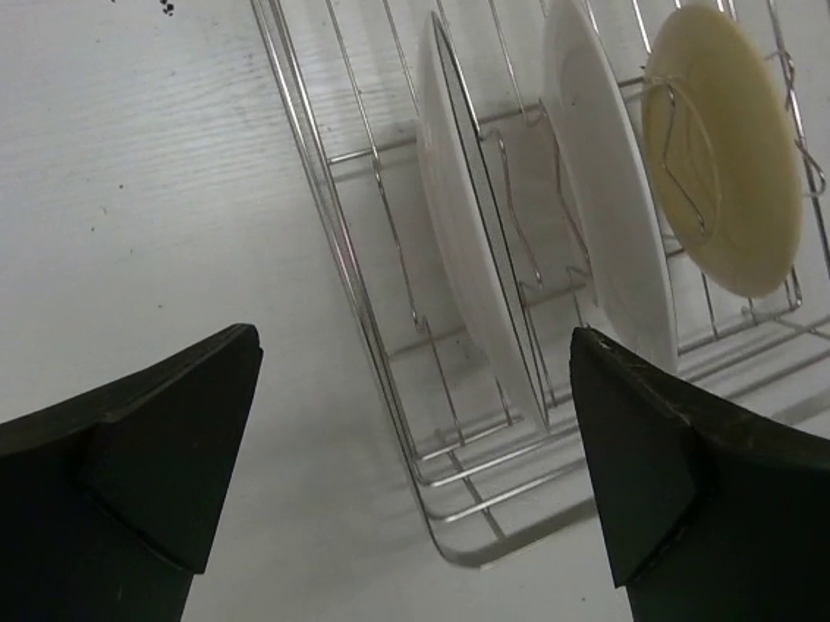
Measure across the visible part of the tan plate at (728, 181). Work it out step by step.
True size ≈ 14.0 cm
Edge pixels: (692, 7), (750, 297)
Size in the image = √((750 - 692)² + (297 - 7)²) = 296 px
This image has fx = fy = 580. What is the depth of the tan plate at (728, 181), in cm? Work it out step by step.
Depth = focal length × true size / size in the image = 580 × 14.0 / 296 = 27.4 cm
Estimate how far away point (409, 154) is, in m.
0.341
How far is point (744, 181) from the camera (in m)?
0.249
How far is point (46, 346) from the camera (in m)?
0.295
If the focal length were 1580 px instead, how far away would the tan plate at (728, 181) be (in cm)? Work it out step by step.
Depth = focal length × true size / size in the image = 1580 × 14.0 / 296 = 74.7 cm
